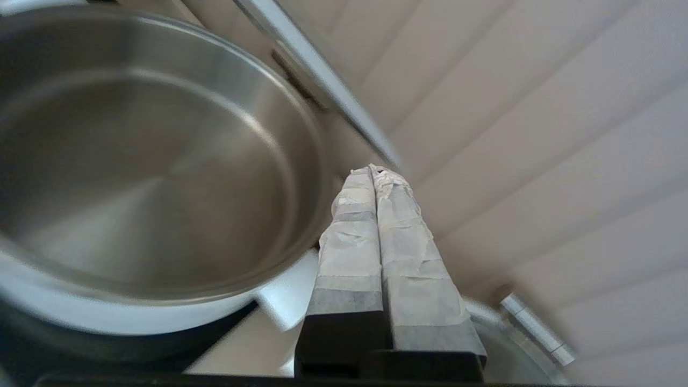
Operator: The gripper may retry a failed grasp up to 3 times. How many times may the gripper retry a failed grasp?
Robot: It may retry up to 3 times.
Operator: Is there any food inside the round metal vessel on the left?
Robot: No, it is empty.
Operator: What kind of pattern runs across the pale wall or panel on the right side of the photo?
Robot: Parallel diagonal lines
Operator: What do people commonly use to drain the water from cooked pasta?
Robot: A colander
Operator: How far off is the point at [135, 162] from whoever took this picture? (in millimeters)
Robot: 377 mm.
Operator: the depth at the point at [286, 101]? (in millimeters)
Robot: 436 mm.
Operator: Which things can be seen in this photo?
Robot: There is an empty metal pot with a white outside, a gripper with taped fingers, a pale lined surface, and part of a clear rounded object with a shiny handle or knob.
